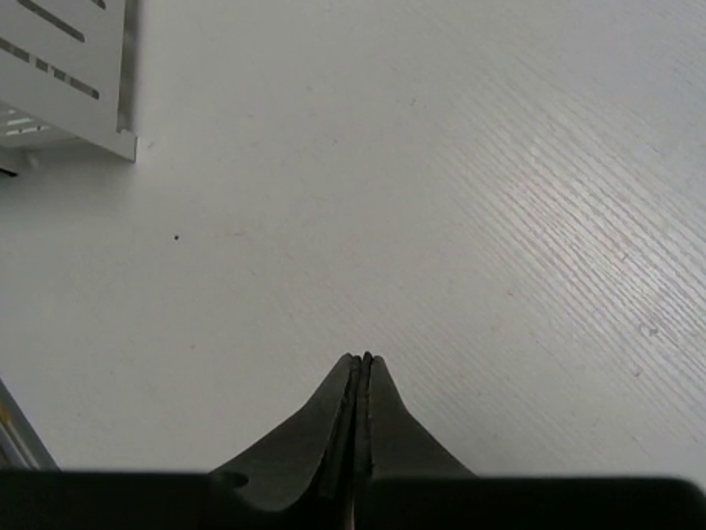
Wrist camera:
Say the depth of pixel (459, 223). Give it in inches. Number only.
13.6

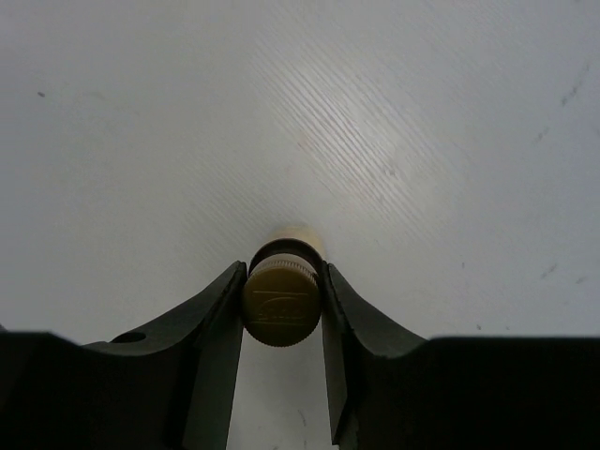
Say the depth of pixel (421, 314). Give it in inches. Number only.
11.4

